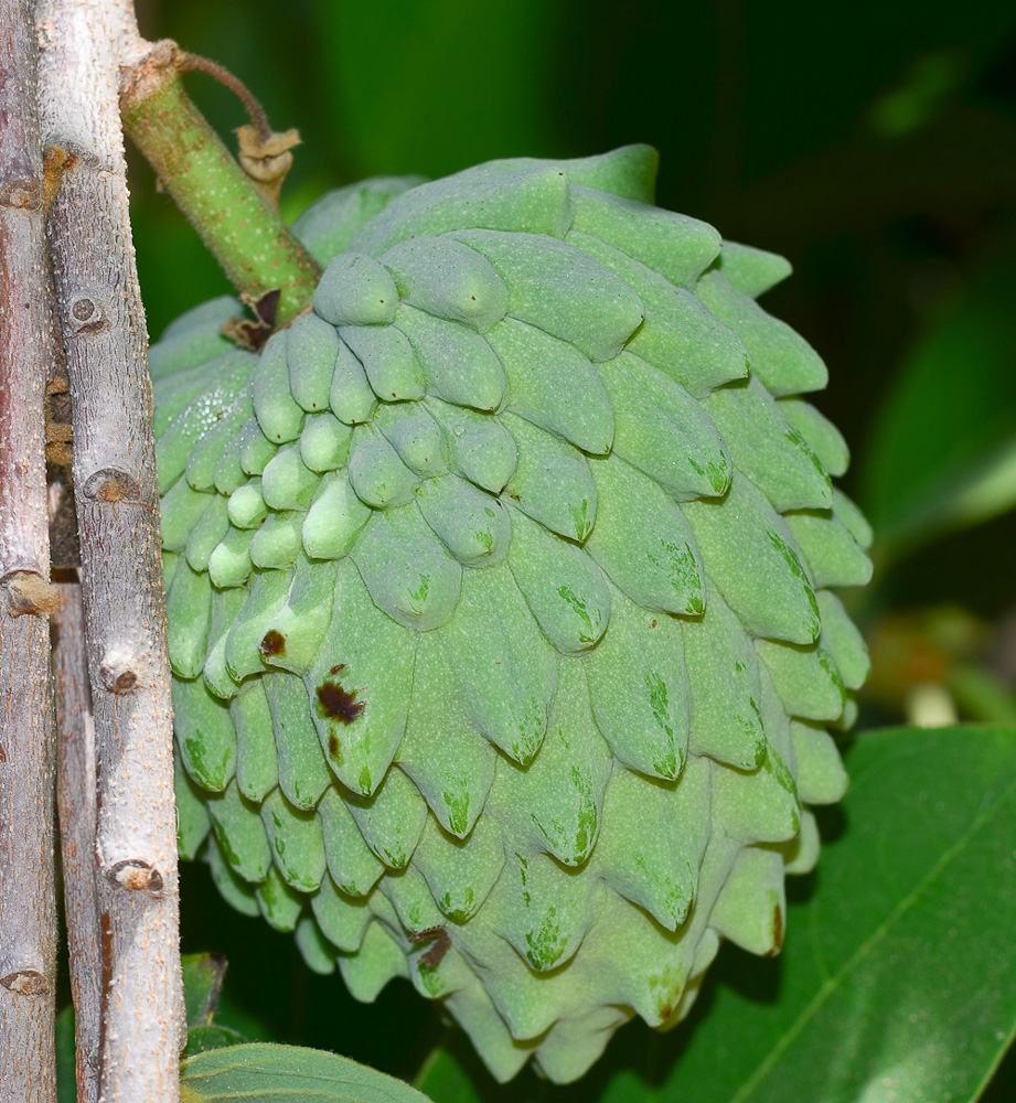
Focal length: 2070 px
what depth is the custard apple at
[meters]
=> 0.216 m.
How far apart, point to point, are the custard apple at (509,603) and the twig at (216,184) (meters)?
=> 0.066 m.
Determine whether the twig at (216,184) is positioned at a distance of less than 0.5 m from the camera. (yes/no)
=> Yes.
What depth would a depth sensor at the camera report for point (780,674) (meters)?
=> 0.235 m.
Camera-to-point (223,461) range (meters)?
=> 0.227 m.
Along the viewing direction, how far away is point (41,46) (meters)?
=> 0.221 m.
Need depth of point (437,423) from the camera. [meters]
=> 0.219 m.
